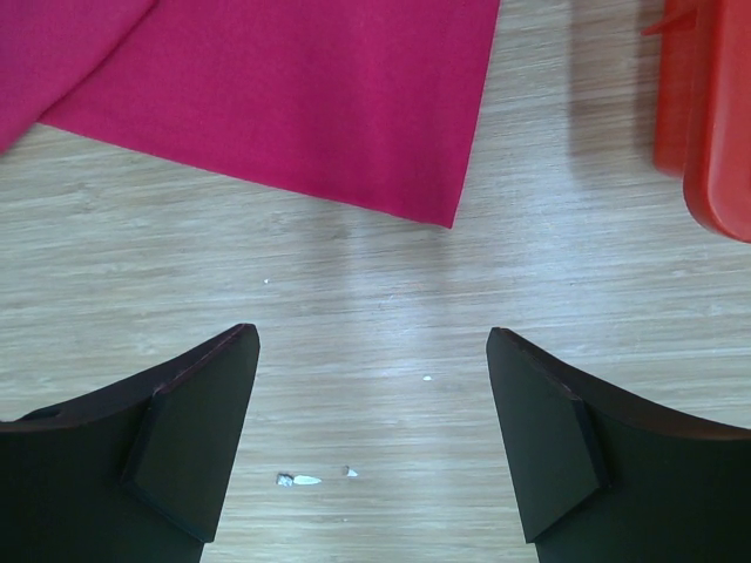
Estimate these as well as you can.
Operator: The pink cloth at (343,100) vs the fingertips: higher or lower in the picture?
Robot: Higher
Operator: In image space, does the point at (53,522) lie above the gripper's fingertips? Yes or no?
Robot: No
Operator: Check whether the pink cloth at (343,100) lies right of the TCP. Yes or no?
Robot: No
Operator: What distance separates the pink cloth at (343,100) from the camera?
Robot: 21.6 centimetres
